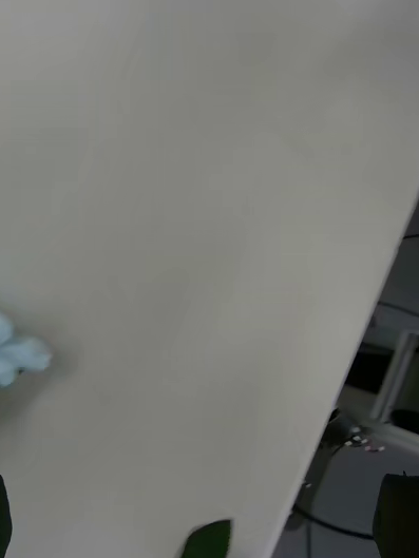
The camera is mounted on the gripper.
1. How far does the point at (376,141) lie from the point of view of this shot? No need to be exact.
0.48 meters
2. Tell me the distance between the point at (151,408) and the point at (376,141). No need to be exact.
0.39 meters
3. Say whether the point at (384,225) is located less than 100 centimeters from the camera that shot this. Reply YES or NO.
YES
